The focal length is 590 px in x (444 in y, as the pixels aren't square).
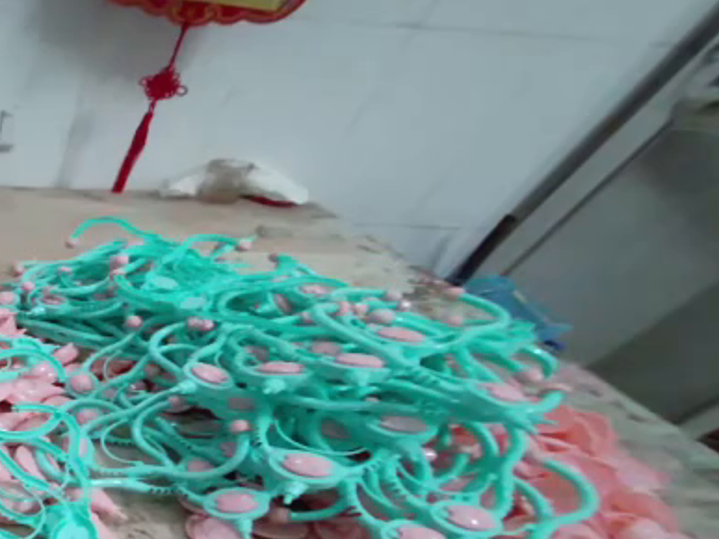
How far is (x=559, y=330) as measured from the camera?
174.4 centimetres

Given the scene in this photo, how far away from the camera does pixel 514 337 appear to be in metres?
0.61

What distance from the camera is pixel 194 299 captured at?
0.59m

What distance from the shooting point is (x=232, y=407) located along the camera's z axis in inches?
18.74

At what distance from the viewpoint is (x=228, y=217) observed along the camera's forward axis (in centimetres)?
124.6

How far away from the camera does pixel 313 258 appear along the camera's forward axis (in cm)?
114.6

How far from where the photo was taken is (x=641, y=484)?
0.73 metres

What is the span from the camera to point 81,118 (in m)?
1.11

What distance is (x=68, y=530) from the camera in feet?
1.13
